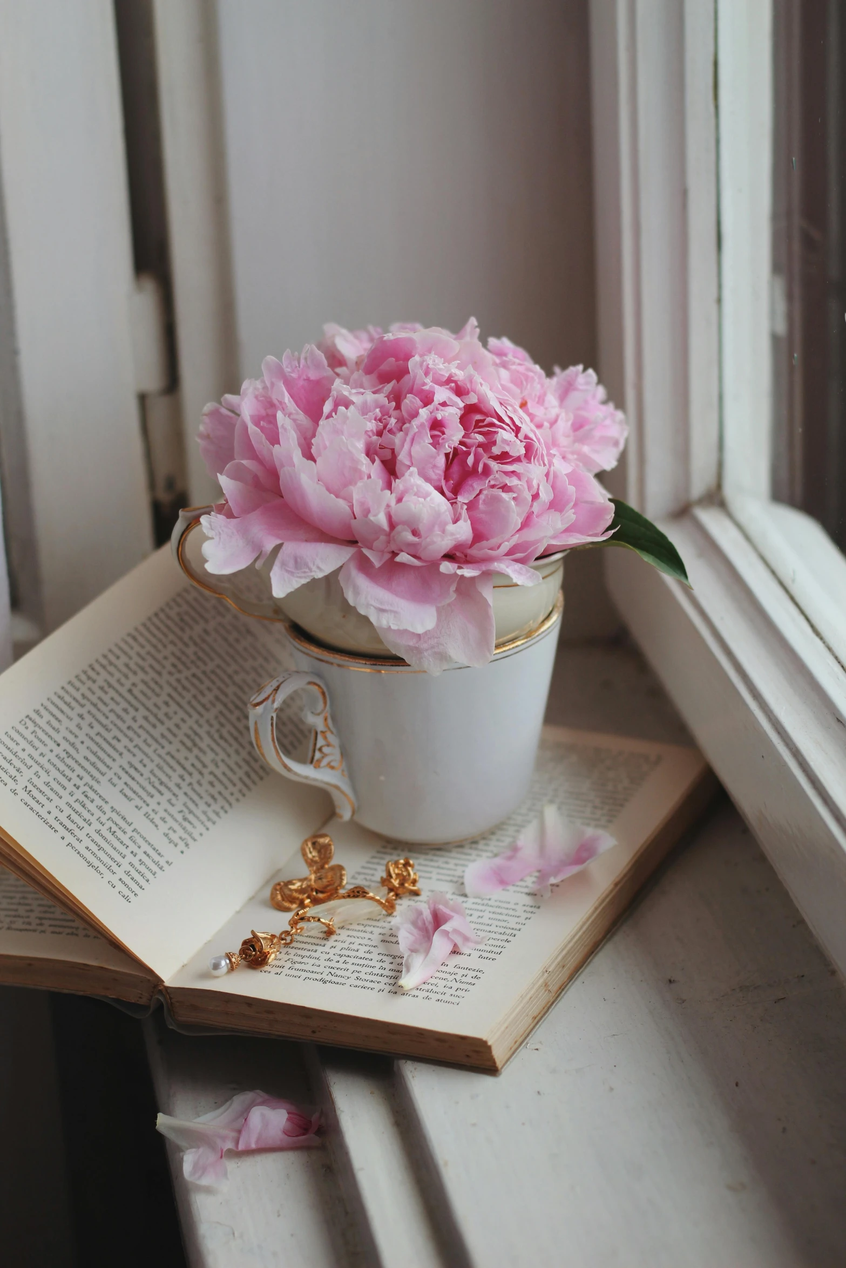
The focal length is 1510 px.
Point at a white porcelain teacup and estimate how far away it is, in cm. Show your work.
Location: (415, 734)
Opposite edges: (252, 740), (539, 729)
Size in pixels = √((539 - 252)² + (740 - 729)²) = 287 px
Real size ≈ 10.0 cm
Distance = focal length × real size / size in pixels = 1510 × 10.0 / 287 = 52.6 cm
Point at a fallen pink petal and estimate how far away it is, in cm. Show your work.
Location: (238, 1132)
Opposite edges: (174, 1143), (318, 1115)
Size in pixels = √((318 - 174)² + (1143 - 1115)²) = 147 px
Real size ≈ 4.6 cm
Distance = focal length × real size / size in pixels = 1510 × 4.6 / 147 = 47.3 cm
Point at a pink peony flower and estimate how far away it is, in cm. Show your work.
Location: (408, 476)
Opposite edges: (211, 472), (614, 461)
Size in pixels = √((614 - 211)² + (472 - 461)²) = 403 px
Real size ≈ 12.3 cm
Distance = focal length × real size / size in pixels = 1510 × 12.3 / 403 = 46.1 cm
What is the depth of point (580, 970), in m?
0.504
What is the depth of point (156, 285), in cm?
63.3
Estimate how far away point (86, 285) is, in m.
0.609
